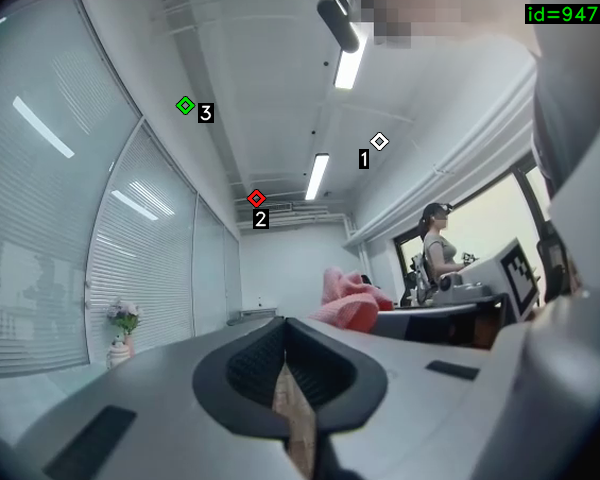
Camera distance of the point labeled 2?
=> 3.62m.
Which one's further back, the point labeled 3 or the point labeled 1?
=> The point labeled 1.
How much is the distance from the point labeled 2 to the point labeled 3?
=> 2.42m.
